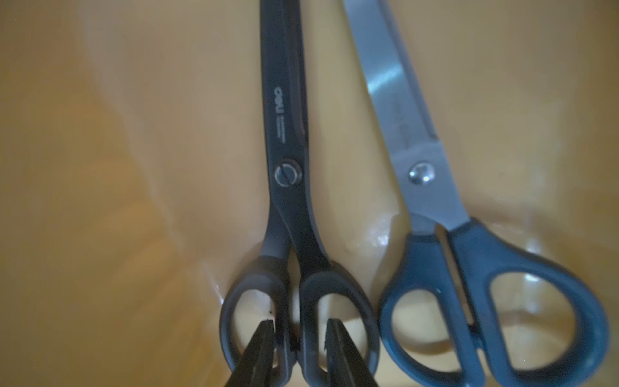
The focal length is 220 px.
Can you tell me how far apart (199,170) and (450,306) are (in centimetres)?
11.0

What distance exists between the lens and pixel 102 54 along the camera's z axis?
0.077 meters

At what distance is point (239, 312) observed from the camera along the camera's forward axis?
10.5 centimetres

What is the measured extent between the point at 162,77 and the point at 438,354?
16.5cm

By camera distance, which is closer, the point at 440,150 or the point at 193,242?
the point at 440,150

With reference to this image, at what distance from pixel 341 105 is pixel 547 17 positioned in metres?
0.062

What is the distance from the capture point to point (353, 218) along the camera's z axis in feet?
0.291

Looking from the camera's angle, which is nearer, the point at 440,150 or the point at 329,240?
the point at 440,150

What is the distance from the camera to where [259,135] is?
82 millimetres

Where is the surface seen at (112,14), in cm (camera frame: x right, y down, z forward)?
(-6.5, -5.8, 7.3)

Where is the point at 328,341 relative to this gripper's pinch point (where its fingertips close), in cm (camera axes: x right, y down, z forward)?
(0.9, 0.3, -0.8)

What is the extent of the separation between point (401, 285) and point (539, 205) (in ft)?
0.189

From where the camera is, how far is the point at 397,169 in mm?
75

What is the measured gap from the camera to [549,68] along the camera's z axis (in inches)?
2.65

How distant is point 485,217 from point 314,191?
67mm

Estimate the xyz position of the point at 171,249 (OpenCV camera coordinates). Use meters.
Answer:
(-0.058, 0.021, 0.096)

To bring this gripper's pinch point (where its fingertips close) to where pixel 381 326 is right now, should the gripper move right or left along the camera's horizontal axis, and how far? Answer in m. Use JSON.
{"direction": "right", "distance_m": 0.033}

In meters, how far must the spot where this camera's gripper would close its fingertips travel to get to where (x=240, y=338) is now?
0.038

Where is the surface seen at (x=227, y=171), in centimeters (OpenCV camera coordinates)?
(-3.1, -1.0, 8.8)

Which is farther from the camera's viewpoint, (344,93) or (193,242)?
(193,242)

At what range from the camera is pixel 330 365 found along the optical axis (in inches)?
3.41

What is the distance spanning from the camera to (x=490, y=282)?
79mm

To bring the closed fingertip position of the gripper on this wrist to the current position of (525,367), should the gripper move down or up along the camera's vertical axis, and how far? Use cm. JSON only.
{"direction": "down", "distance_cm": 2.4}

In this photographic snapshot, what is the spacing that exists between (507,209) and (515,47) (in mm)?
51

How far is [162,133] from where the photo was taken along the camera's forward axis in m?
0.085
